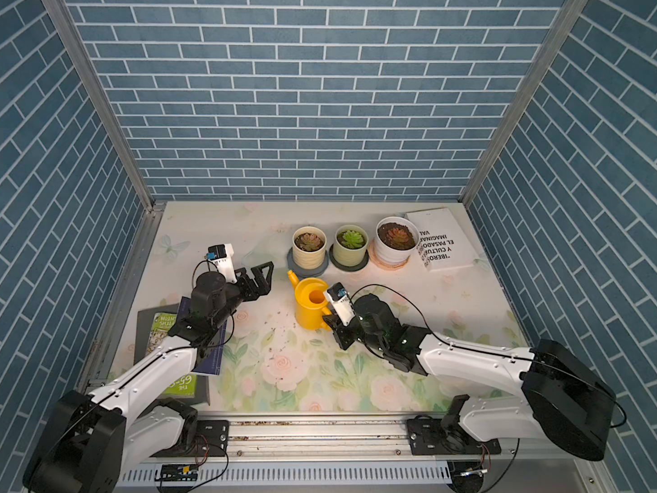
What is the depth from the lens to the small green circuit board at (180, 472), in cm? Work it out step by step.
Real size ≈ 8.0 cm
Edge pixels: (161, 472), (198, 472)
Size in pixels = 198 − 161 = 37 px
Focal length ≈ 330 px
Distance from the camera = focal length × real size / size in pixels = 330 × 8.0 / 37 = 71.4 cm
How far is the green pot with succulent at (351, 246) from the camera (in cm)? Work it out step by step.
Real size ≈ 13.5 cm
Edge pixels: (351, 224), (351, 267)
Size in pixels = 267 − 224 = 43 px
Distance from the camera = focal length × real size / size in pixels = 330 × 13.5 / 43 = 103.6 cm
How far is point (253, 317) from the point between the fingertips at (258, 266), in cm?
19.3
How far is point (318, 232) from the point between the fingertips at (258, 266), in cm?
27.0
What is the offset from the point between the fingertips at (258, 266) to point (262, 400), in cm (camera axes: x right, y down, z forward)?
1.3, 32.0, -3.0
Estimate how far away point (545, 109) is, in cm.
88.5
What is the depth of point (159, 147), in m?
1.09
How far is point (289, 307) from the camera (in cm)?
96.0
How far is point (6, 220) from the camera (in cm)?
64.8
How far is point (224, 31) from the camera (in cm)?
82.5
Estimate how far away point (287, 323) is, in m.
0.94
